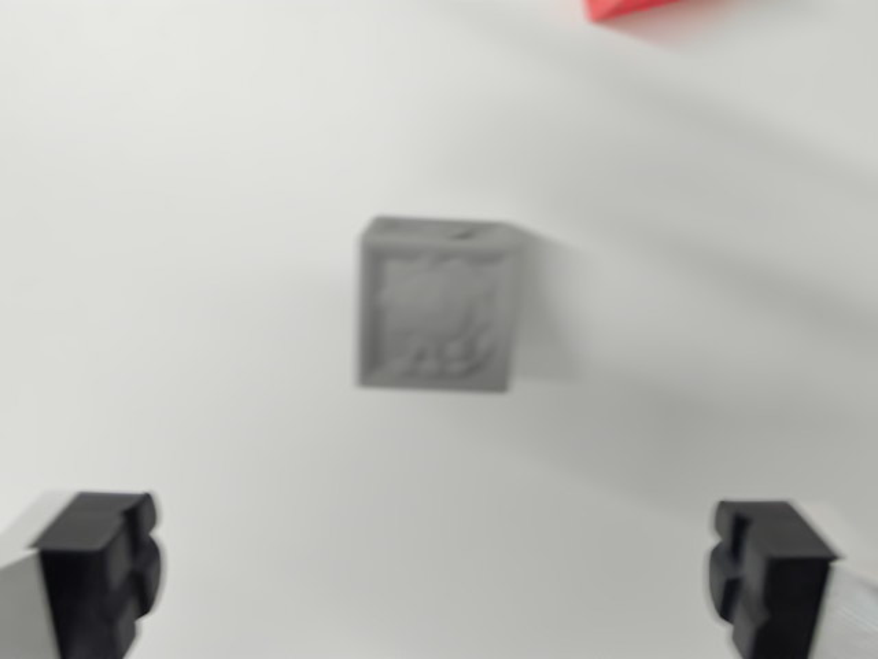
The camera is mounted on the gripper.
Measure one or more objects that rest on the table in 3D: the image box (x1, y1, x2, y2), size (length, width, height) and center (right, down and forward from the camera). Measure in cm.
- gray cube block: [359, 217, 524, 391], [5.3, 5.3, 5.1], [0.1, -1.2, 25.7] cm

